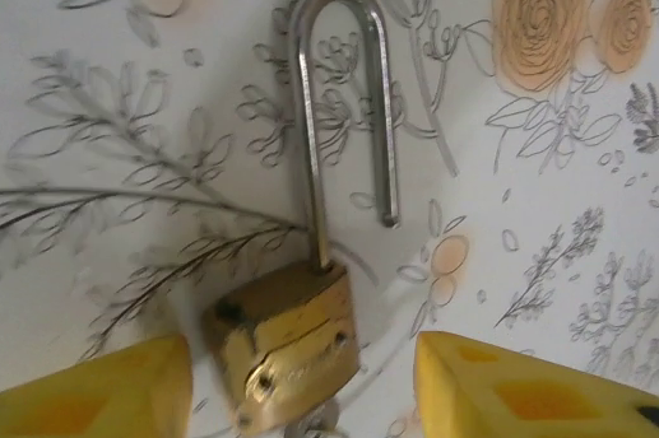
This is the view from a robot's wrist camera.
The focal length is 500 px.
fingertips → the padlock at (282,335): 0.009 m
